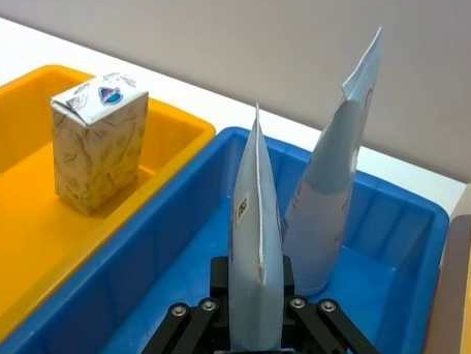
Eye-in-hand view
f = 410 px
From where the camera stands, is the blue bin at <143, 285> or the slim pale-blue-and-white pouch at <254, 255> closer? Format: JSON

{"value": "slim pale-blue-and-white pouch"}

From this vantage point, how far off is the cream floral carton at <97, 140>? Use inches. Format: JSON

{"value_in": 10.1}

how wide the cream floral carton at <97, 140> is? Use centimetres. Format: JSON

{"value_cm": 6.3}

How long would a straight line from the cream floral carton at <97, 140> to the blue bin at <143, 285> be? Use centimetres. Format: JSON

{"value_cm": 9.6}

